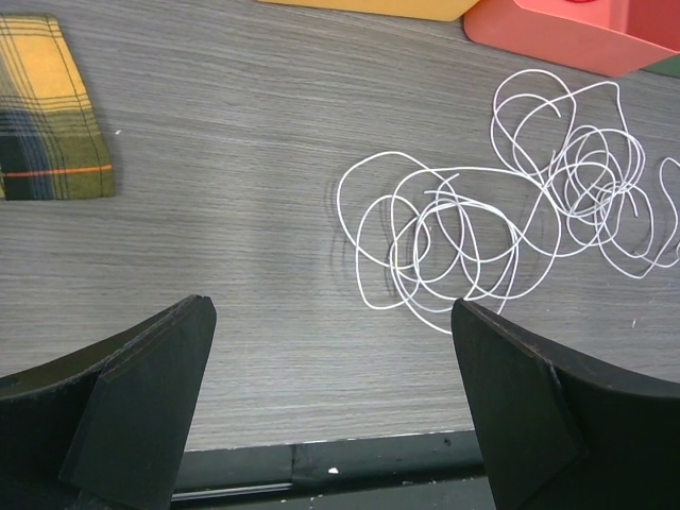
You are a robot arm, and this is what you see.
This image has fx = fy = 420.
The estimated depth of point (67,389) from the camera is 7 cm.
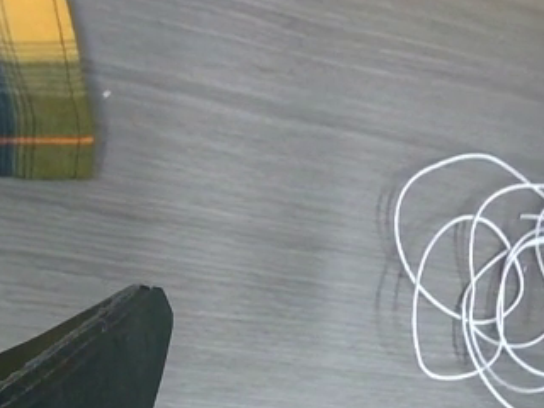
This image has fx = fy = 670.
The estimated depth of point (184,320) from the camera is 33 cm.
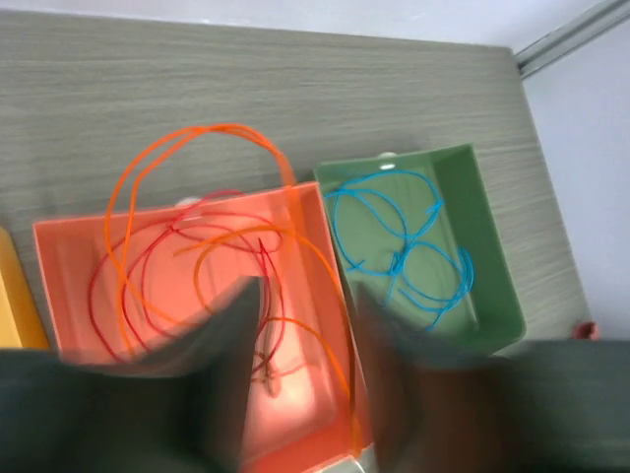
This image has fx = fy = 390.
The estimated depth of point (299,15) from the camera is 37 cm.
